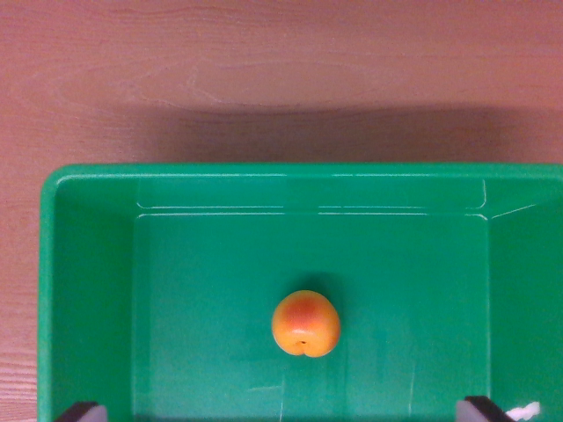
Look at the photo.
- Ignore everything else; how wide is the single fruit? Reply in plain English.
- Just about 6.0cm.
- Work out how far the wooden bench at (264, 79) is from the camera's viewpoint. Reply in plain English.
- Somewhere near 53.0cm.
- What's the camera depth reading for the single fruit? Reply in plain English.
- 46.4cm.
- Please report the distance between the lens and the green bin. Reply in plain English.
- Roughly 44.9cm.
